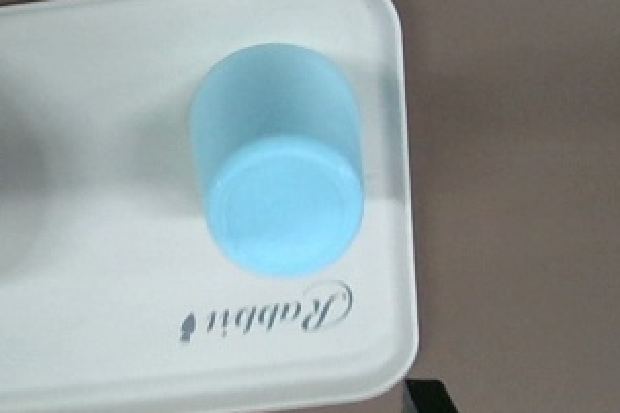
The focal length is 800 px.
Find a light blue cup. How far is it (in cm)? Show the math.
Location: (277, 111)
Opposite edges: (197, 164), (358, 155)
Span in pixels = √((358 − 197)² + (164 − 155)²) = 161 px
True span ≈ 5.9 cm
Depth = focal length × true span ÷ span in pixels = 800 × 5.9 ÷ 161 = 29.3 cm
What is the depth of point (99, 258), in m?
0.38
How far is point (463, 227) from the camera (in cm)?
37.5
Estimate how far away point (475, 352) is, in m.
0.40
